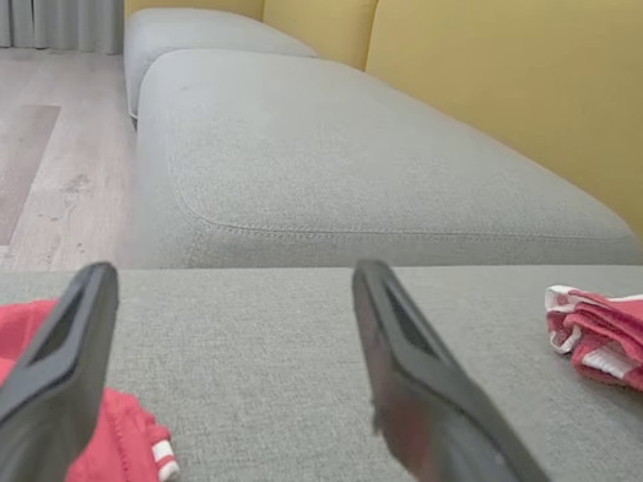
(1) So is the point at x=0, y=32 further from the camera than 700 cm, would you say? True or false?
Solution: false
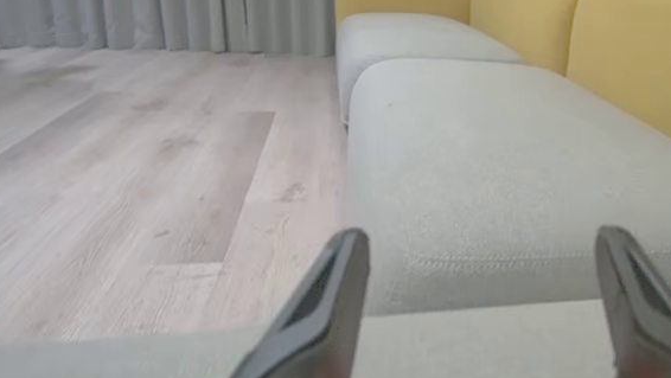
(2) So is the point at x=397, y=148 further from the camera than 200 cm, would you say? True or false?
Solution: false
